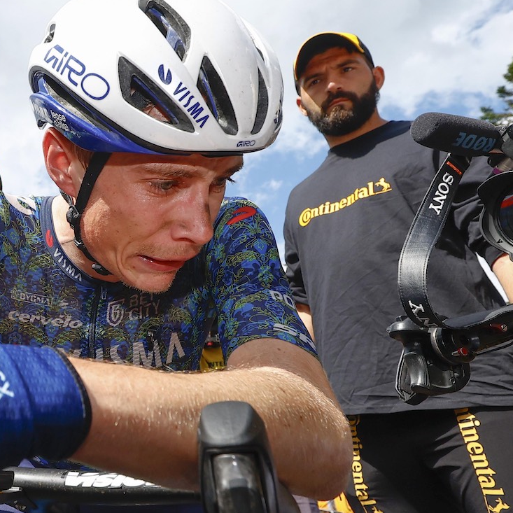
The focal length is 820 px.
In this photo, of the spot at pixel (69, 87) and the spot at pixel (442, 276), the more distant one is the spot at pixel (442, 276).
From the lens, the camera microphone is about 801 millimetres away.
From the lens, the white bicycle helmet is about 721 millimetres away.
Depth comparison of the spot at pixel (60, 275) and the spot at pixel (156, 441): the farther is the spot at pixel (60, 275).
